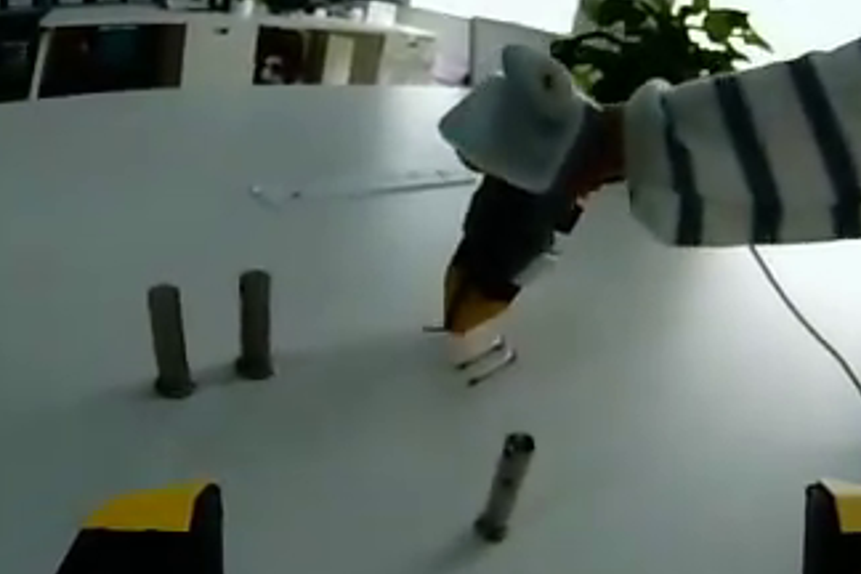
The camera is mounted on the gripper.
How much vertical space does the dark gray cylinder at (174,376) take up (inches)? 2.5
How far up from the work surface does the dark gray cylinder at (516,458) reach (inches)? 2.5
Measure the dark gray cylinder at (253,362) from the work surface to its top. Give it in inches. 2.5
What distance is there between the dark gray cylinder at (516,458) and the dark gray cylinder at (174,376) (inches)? 7.8
